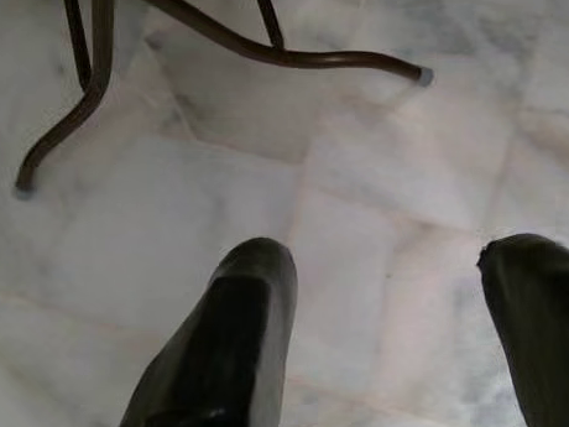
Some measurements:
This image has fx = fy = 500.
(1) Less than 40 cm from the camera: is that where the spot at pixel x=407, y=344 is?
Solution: No
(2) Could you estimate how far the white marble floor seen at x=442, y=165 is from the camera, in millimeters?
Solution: 697 mm
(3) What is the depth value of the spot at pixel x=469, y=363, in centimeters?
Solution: 62.0 cm
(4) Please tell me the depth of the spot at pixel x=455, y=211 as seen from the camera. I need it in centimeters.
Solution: 67.6 cm
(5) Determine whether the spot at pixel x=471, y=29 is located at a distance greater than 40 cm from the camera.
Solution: Yes
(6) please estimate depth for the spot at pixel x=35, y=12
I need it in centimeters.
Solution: 90.0 cm
